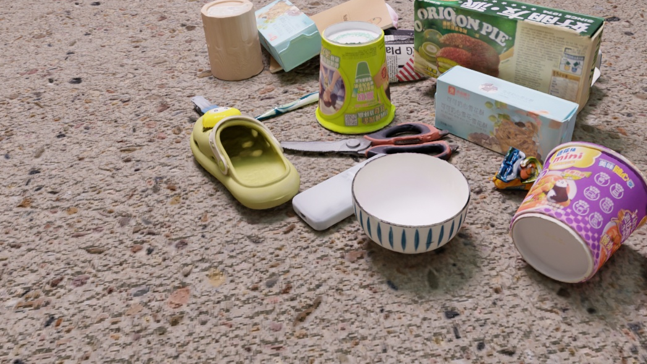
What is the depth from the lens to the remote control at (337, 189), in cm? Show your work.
Edges: (292, 200), (384, 154)
True size parallel to the image plane ≈ 11.5 cm
Apparent size = √((384 − 292)² + (200 − 154)²) = 103 px
Focal length ≈ 570 px
Distance from the camera = focal length × true size / apparent size = 570 × 11.5 / 103 = 63.6 cm
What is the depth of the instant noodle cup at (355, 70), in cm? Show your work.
Edges: (355, 20), (355, 134)
True size parallel to the image plane ≈ 15.1 cm
Apparent size = 134 − 20 = 114 px
Distance from the camera = focal length × true size / apparent size = 570 × 15.1 / 114 = 75.5 cm
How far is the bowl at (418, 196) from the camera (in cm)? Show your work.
Edges: (352, 196), (470, 196)
True size parallel to the image plane ≈ 11.9 cm
Apparent size = 470 − 352 = 118 px
Distance from the camera = focal length × true size / apparent size = 570 × 11.9 / 118 = 57.5 cm
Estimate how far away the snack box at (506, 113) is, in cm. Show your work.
Edges: (434, 95), (571, 139)
True size parallel to the image plane ≈ 18.0 cm
Apparent size = √((571 − 434)² + (139 − 95)²) = 144 px
Distance from the camera = focal length × true size / apparent size = 570 × 18.0 / 144 = 71.2 cm
